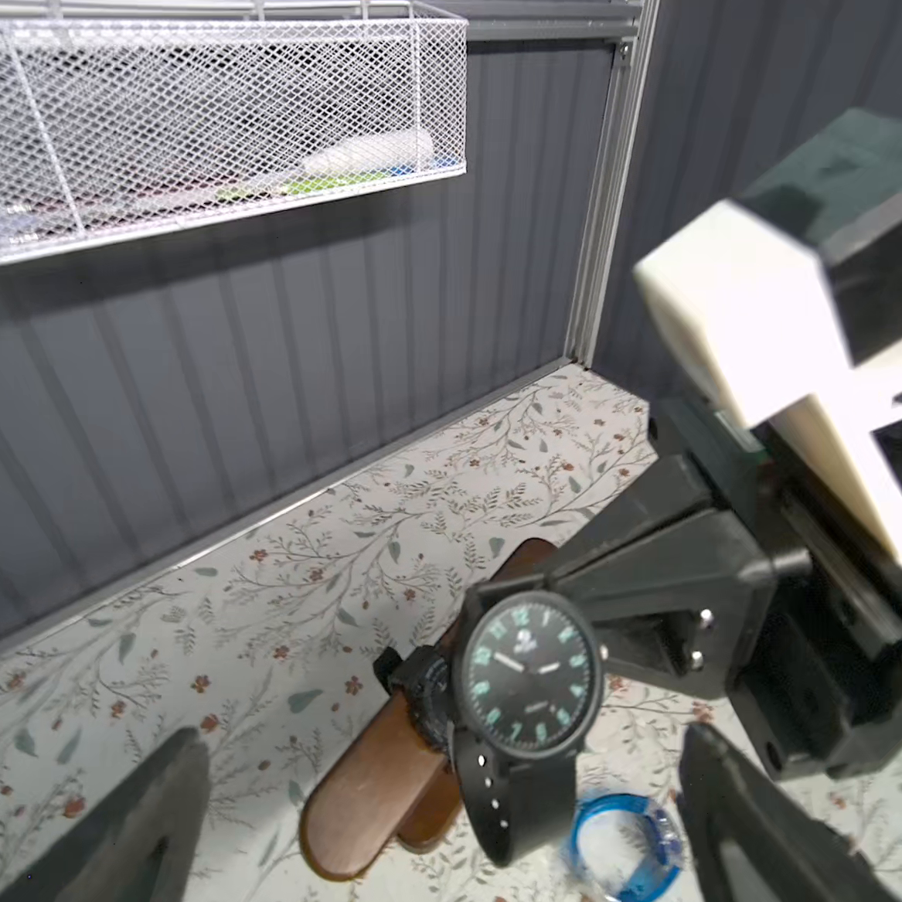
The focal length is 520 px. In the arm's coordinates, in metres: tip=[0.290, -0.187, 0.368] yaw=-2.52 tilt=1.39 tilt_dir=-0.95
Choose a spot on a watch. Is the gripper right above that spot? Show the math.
Watch: pixel (528, 685)
Going straight down, the gripper lands: below the image
Error right in the image ≈ 0.023 m
Error up in the image ≈ 0.028 m
Image right, in the arm's axes = (cos(yaw), sin(yaw)) = (cos(-2.52), sin(-2.52)) = (-0.813, -0.582)
Image up, in the arm's axes = (-sin(yaw), cos(yaw)) = (0.582, -0.813)
Move = error right × image right + error up × image up = 0.023 × (-0.813, -0.582) + 0.028 × (0.582, -0.813) = (-0.002, -0.036) m
Goal = tip + move = (0.290, -0.187) + (-0.002, -0.036) = (0.288, -0.223) m
Length of the move = √((-0.002)² + (-0.036)²) = 0.036 m
Lined up (within 0.02 m)? 0.036 ≥ 0.02, so no
